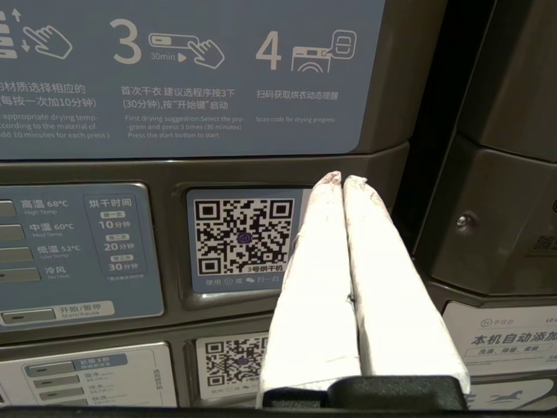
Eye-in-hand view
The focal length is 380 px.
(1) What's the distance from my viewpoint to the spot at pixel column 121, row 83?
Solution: Approximately 19 cm.
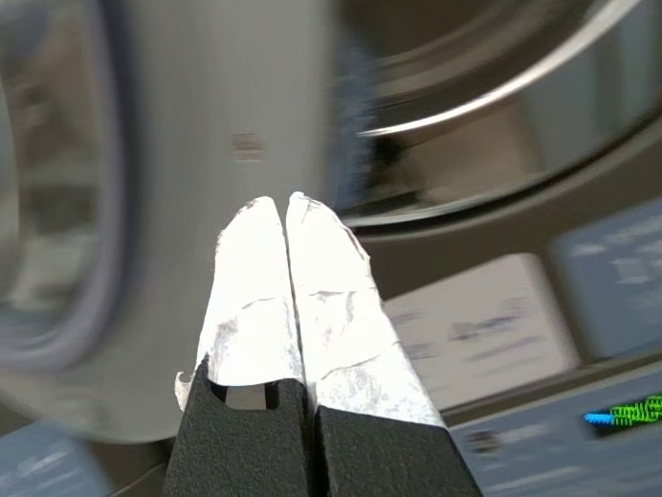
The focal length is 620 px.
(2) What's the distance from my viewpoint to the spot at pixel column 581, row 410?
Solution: Approximately 47 cm.
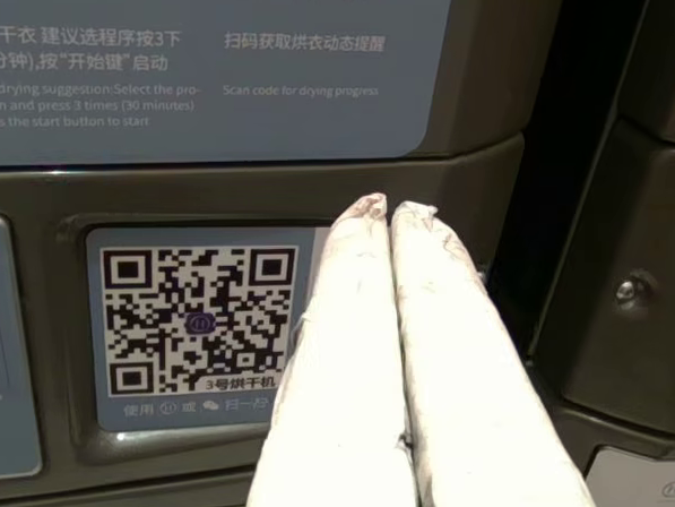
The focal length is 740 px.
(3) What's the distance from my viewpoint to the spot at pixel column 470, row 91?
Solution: Approximately 23 cm.
